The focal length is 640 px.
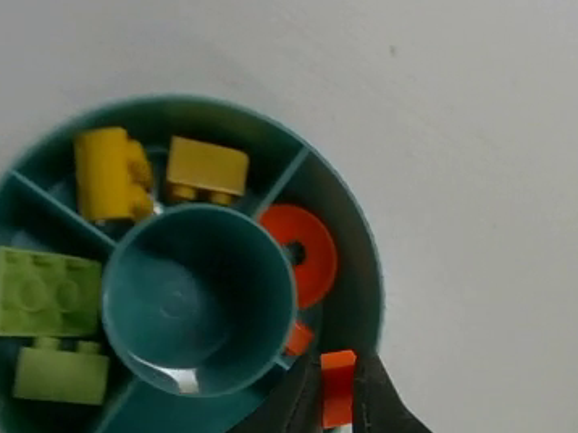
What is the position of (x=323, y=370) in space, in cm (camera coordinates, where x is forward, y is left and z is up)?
(14.0, -0.8, -3.4)

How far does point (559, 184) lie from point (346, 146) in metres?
0.149

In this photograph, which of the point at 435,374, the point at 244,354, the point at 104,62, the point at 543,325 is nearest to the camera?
the point at 244,354

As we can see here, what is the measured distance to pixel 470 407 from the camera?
361 mm

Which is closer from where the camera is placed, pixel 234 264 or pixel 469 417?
pixel 234 264

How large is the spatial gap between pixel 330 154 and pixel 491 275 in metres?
0.123

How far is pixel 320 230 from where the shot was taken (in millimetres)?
285

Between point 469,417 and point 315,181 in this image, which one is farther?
point 469,417

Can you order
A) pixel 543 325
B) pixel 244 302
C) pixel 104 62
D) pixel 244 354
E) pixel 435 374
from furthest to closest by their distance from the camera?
pixel 543 325 > pixel 435 374 > pixel 104 62 > pixel 244 302 > pixel 244 354

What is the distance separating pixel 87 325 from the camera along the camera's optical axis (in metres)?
0.263

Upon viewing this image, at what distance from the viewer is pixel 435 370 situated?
357 mm

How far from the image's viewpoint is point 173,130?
0.870ft

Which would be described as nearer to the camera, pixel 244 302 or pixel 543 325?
pixel 244 302

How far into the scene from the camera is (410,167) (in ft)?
1.211

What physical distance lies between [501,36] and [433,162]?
0.098 metres

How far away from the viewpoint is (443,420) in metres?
0.093

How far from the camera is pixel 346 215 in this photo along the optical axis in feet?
0.861

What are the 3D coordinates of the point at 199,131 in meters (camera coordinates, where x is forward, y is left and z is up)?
(0.267, 0.035, 0.033)

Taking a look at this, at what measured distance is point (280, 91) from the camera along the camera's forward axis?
1.156 ft

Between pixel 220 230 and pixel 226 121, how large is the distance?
4.5 centimetres

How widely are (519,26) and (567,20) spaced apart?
0.041m

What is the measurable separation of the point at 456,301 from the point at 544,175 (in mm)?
105

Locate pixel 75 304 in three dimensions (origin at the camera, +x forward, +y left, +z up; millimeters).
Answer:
(259, 84, -35)
